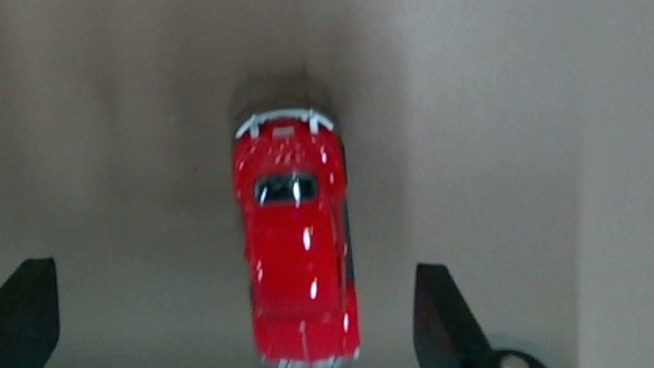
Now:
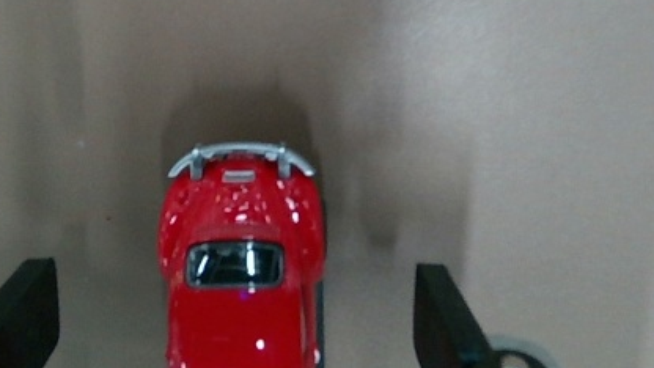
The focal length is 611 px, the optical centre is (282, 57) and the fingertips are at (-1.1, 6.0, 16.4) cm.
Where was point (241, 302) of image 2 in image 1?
[292, 217]
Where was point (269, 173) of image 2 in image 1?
[304, 130]
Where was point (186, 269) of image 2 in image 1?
[254, 197]
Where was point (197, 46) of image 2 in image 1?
[247, 46]
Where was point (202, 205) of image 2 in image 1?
[260, 154]
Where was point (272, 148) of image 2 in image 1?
[305, 112]
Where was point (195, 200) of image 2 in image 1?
[256, 151]
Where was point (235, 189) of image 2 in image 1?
[281, 142]
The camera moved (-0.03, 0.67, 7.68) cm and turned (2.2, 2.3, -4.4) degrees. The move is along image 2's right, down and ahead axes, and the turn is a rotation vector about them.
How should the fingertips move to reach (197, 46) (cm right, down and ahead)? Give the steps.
Match in image 1: (247, 46)
Lens distortion: small
Without the rotation = (247, 46) rotated by (-2.2, -2.3, 4.4) degrees = (222, 66)
Disparity in x = 222 − 197 = 25 px
Pixels from centre = 222 − 282 = -60 px
Depth = (focal length × move right − pixels from centre × move ahead) / disparity = (611 × (-0.03) − (-60) × 7.68) / 25 = (-18.33 − (-460.8)) / 25 = 442.47 / 25 = 17.7 cm
Right of the camera = (x − centre x) × depth / focal length = (197 − 282) × 17.7 / 611 = -2.5 cm
Down from the camera = (y − centre y) × depth / focal length = (46 − 57) × 17.7 / 611 = -0.3 cm
From the fingertips = (right, down, depth) − fingertips = (-2.5, -0.3, 17.7) − (-1.1, 6.0, 16.4) = (-1.4, -6.3, 1.3) cm
Between the fingers? no
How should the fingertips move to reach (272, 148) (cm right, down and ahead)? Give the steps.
Match in image 1: (305, 112)
Lens distortion: small
Without the rotation = (305, 112) rotated by (-2.2, -2.3, 4.4) degrees = (275, 136)
Disparity in y = 136 − 148 = -12 px
Pixels from centre = 136 − 57 = 79 px
Depth = (focal length × move down − pixels from centre × move ahead) / disparity = (611 × 0.67 − 79 × 7.68) / (-12) = (409.37 − 606.72) / (-12) = -197.35 / (-12) = 16.4 cm
Right of the camera = (x − centre x) × depth / focal length = (272 − 282) × 16.4 / 611 = -0.3 cm
Down from the camera = (y − centre y) × depth / focal length = (148 − 57) × 16.4 / 611 = 2.4 cm
From the fingertips = (right, down, depth) − fingertips = (-0.3, 2.4, 16.4) − (-1.1, 6.0, 16.4) = (0.8, -3.6, 0.0) cm
Between the fingers? no
